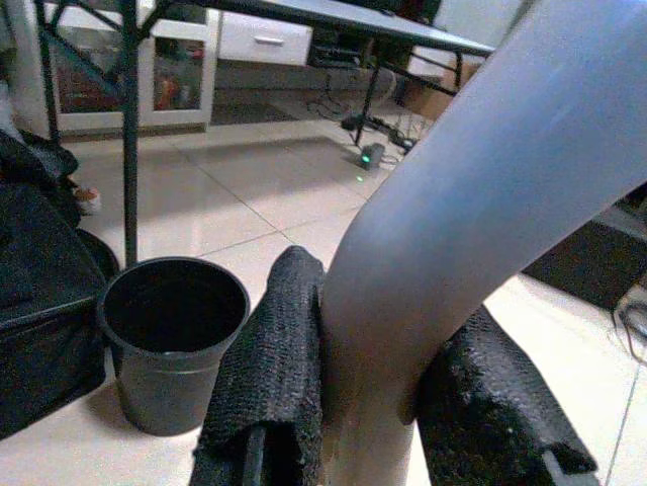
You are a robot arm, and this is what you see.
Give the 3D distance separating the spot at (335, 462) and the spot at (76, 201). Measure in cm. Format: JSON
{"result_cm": 129.2}

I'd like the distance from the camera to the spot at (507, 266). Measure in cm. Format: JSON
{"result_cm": 6.2}

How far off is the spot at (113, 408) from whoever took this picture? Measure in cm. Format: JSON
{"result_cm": 76.1}

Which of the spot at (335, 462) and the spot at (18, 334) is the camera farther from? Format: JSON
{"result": "spot at (18, 334)"}

